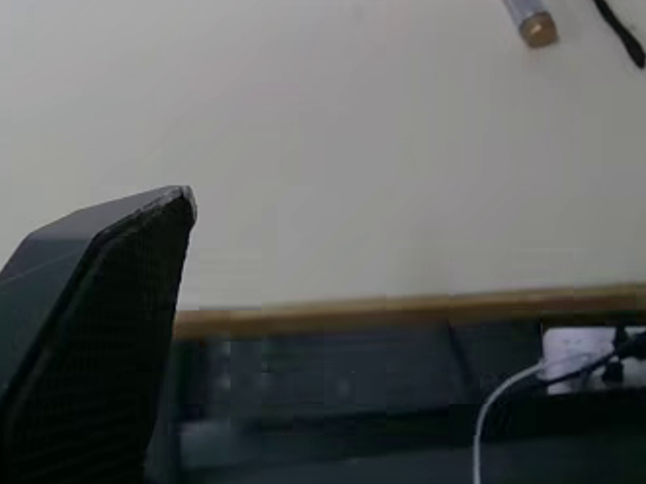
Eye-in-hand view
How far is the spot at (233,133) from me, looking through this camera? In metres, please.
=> 0.26 metres
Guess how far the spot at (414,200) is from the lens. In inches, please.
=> 10 inches
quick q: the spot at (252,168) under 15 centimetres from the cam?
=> no
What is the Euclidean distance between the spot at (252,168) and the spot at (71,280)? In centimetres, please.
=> 18 centimetres
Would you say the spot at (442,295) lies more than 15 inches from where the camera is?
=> no
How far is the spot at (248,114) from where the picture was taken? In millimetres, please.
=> 265 millimetres
